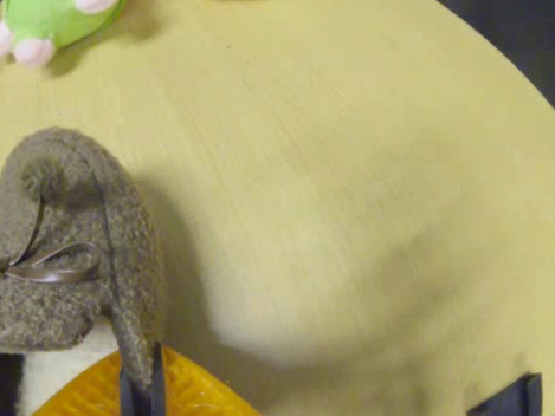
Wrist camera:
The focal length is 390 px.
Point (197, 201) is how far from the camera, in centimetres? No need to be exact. From the lens, point (197, 201) is about 26 cm away.
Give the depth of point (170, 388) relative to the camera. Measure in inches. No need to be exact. The z-distance from the camera to point (170, 388) is 4 in.
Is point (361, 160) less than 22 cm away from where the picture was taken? No.
